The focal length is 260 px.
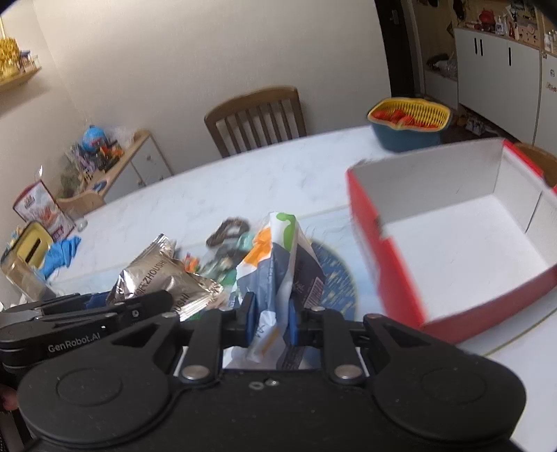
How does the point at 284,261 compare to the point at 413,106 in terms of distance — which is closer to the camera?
the point at 284,261

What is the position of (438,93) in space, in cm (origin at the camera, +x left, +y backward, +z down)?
(-181.6, -210.4, -159.0)

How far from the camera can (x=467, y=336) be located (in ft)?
0.665

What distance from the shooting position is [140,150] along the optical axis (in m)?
1.071

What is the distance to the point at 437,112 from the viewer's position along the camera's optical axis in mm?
444

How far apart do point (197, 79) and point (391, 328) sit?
131.3 centimetres

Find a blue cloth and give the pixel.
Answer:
(61,255)

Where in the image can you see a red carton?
[42, 208]

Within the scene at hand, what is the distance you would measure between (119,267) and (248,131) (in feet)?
3.171

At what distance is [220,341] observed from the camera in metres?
0.072

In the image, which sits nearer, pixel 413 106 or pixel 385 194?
pixel 385 194

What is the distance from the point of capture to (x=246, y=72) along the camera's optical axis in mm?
1046

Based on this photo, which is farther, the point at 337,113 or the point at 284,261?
the point at 337,113

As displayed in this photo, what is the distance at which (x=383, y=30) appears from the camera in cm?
197.1

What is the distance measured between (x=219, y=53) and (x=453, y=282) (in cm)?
124.8

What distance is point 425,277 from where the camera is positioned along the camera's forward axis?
283mm

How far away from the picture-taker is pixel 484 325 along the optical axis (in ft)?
0.631

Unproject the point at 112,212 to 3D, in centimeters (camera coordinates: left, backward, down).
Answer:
(49.3, -68.4, -7.8)

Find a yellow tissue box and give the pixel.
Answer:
(33, 247)

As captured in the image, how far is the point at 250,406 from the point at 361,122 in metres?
1.464
